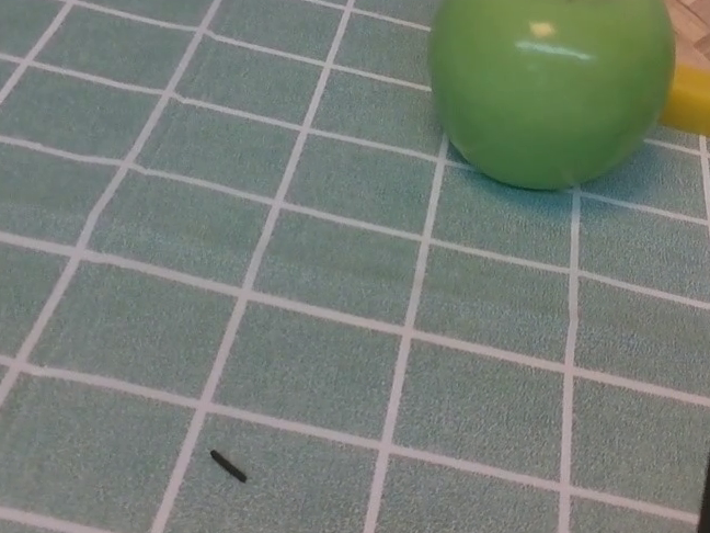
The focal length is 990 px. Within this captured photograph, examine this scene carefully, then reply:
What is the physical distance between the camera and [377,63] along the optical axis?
0.365 meters

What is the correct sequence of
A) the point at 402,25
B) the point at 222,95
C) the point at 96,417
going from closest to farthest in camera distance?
1. the point at 96,417
2. the point at 222,95
3. the point at 402,25

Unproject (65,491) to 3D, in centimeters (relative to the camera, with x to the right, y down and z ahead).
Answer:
(-6.6, 5.2, 23.2)

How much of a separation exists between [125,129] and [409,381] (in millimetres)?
125

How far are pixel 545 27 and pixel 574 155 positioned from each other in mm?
40

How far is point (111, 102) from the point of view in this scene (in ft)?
1.070

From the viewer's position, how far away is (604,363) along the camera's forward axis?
0.933 feet

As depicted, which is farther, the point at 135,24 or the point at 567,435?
the point at 135,24

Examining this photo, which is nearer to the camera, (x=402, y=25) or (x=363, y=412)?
(x=363, y=412)

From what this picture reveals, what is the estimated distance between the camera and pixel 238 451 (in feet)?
0.809

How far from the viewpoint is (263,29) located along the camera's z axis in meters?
0.368

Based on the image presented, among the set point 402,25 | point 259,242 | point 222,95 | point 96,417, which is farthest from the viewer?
point 402,25

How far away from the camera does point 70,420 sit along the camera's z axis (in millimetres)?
245

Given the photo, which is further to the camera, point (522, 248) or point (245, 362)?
point (522, 248)

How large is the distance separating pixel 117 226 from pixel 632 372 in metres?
0.155

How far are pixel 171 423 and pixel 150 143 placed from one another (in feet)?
0.344

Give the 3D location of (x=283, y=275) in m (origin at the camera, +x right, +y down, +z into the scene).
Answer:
(-0.021, 0.003, 0.287)

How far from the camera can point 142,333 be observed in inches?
10.45

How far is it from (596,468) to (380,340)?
6.8 cm

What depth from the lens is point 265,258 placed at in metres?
0.290

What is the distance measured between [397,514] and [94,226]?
12.1 centimetres

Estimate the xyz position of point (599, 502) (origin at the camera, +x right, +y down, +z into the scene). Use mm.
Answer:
(63, 61, 252)

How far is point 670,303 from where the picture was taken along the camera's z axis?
30.5 cm
